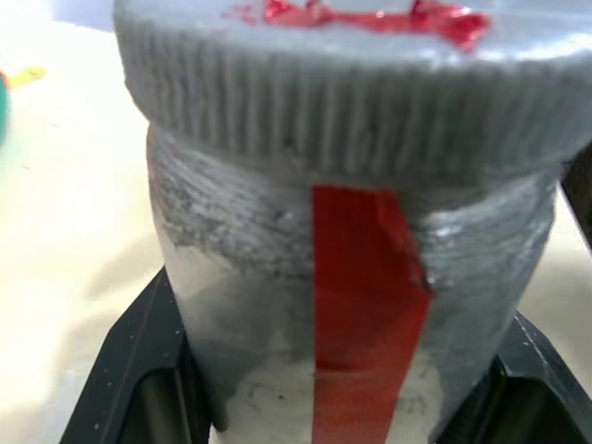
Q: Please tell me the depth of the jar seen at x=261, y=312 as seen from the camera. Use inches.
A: 2.1 inches
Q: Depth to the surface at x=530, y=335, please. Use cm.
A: 6.7 centimeters
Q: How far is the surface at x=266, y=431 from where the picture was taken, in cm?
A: 6.2 centimeters
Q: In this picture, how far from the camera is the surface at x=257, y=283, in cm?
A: 5.3 centimeters
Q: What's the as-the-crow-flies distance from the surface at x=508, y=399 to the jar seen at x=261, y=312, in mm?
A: 39 millimeters
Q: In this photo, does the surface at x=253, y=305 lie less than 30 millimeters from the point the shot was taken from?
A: no
